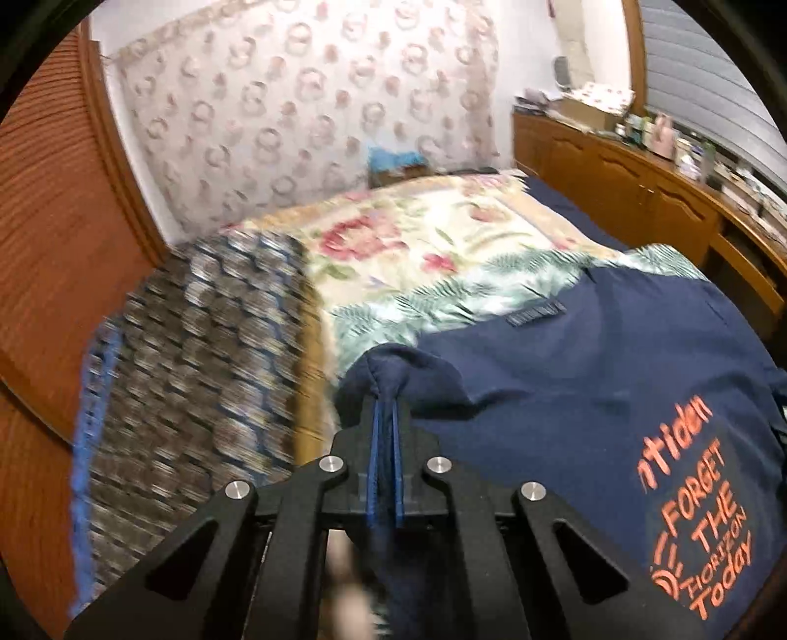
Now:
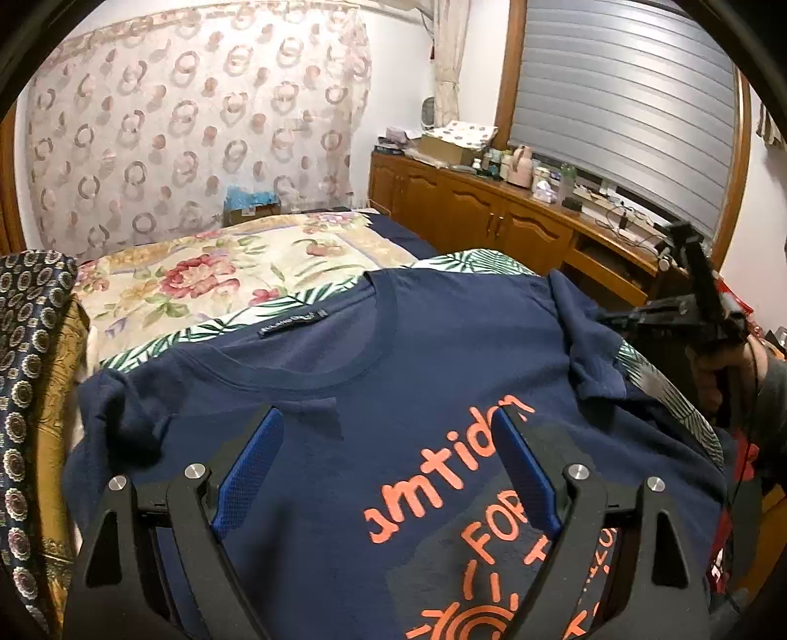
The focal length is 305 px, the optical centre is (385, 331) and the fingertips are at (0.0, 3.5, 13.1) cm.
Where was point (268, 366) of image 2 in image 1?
[531, 355]
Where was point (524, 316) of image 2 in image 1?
[704, 322]
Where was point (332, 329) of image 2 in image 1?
[571, 324]
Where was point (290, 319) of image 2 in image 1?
[538, 312]
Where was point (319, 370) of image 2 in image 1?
[568, 362]
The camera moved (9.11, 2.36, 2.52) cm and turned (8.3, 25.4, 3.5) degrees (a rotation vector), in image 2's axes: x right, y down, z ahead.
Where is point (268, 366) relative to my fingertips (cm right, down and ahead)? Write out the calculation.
Same point in image 1: (531, 355)
Lens distortion: too large to triangulate
Depth by eye ≈ 20.7 cm
Right of the camera ≈ -8.4 cm
Down from the camera ≈ 2.5 cm
From the fingertips = (right, down, depth) − fingertips = (-8.4, 2.5, 20.7) − (0.0, 3.5, 13.1) = (-8.4, -1.0, 7.6) cm
Between the fingers? no
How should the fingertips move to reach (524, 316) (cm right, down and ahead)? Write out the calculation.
Same point in image 1: (704, 322)
Lens distortion: too large to triangulate
Depth by eye ≈ 29.0 cm
Right of the camera ≈ 14.3 cm
Down from the camera ≈ -1.5 cm
From the fingertips = (right, down, depth) − fingertips = (14.3, -1.5, 29.0) − (0.0, 3.5, 13.1) = (14.3, -5.0, 15.9) cm
Between the fingers? no
